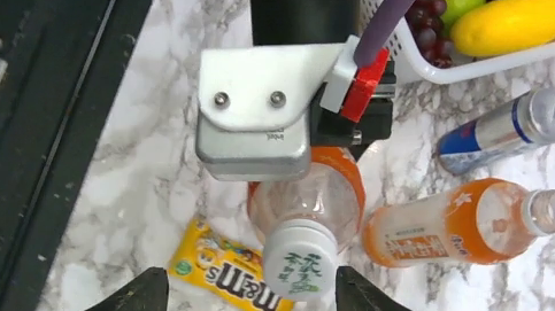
Sorting the image centre and the orange-labelled bottle at (486, 222) by x descending, which comes first, the centre or the object?
Options: the object | the centre
=> the object
If I poke the right side of the orange-labelled bottle at (486, 222), as seen in the image, does it move closer to the white cap at (300, 251)?
Options: yes | no
=> yes
